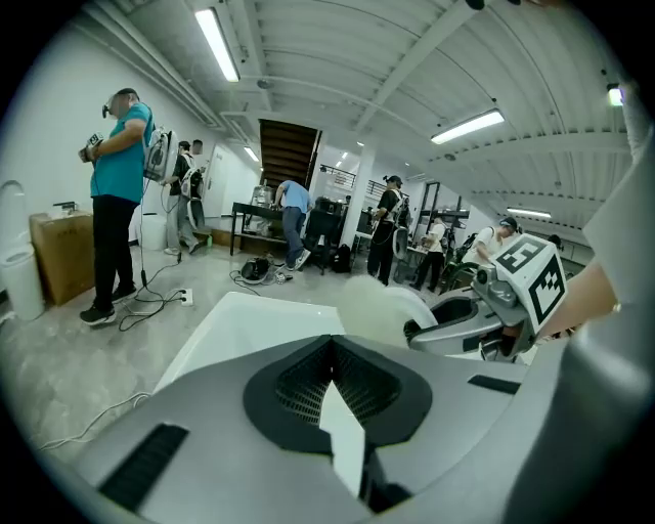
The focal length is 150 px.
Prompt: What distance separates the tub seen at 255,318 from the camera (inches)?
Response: 16.4 in

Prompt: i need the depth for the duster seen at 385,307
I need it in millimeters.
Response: 153 mm

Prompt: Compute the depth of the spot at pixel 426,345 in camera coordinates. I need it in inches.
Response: 5.4 in

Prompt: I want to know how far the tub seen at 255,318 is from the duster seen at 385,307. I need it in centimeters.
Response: 40.3 cm

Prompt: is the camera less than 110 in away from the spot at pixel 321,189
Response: no

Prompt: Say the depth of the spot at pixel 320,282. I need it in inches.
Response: 84.2 in

